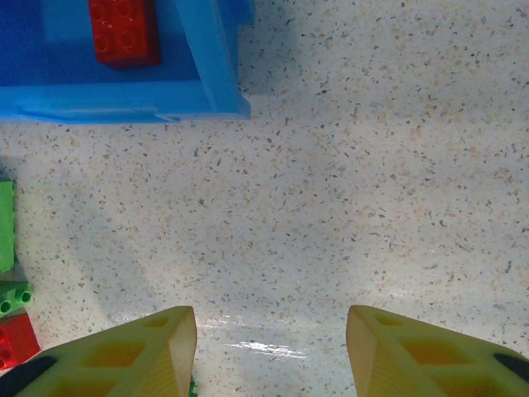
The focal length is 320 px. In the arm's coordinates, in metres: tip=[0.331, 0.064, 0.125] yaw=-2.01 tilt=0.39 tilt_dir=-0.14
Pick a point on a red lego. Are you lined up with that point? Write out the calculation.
Red lego: pixel (124, 24)
Going straight down, the gripper lands at: (290, 239)
Gap right in the image ≈ -0.090 m
Gap up in the image ≈ 0.127 m
Image right, in the arm's axes = (cos(yaw), sin(yaw)) = (cos(-2.01), sin(-2.01)) = (-0.425, -0.905)
Image up, in the arm's axes = (-sin(yaw), cos(yaw)) = (0.905, -0.425)
Move = gap right × image right + gap up × image up = -0.090 × (-0.425, -0.905) + 0.127 × (0.905, -0.425) = (0.153, 0.027) m
Goal = tip + move = (0.331, 0.064) + (0.153, 0.027) = (0.484, 0.091) m
Length of the move = √(0.153² + 0.027²) = 0.155 m
Lined up (within 0.02 m)? 0.155 ≥ 0.02, so no
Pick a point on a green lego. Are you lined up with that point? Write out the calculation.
Green lego: pixel (6, 185)
Going straight down, the gripper lands at: (290, 239)
Gap right in the image ≈ -0.193 m
Gap up in the image ≈ 0.036 m
Image right, in the arm's axes = (cos(yaw), sin(yaw)) = (cos(-2.01), sin(-2.01)) = (-0.425, -0.905)
Image up, in the arm's axes = (-sin(yaw), cos(yaw)) = (0.905, -0.425)
Move = gap right × image right + gap up × image up = -0.193 × (-0.425, -0.905) + 0.036 × (0.905, -0.425) = (0.115, 0.159) m
Goal = tip + move = (0.331, 0.064) + (0.115, 0.159) = (0.446, 0.223) m
Length of the move = √(0.115² + 0.159²) = 0.196 m
Lined up (within 0.02 m)? 0.196 ≥ 0.02, so no
